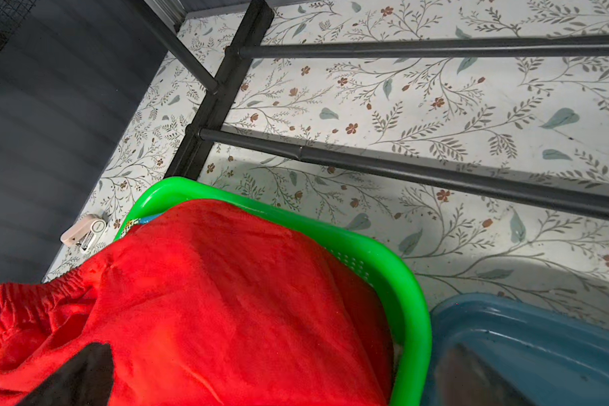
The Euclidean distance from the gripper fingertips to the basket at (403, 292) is 0.18 m.
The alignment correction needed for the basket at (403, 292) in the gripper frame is 0.09 m right and 0.10 m down.
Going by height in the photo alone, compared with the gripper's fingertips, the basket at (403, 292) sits higher.
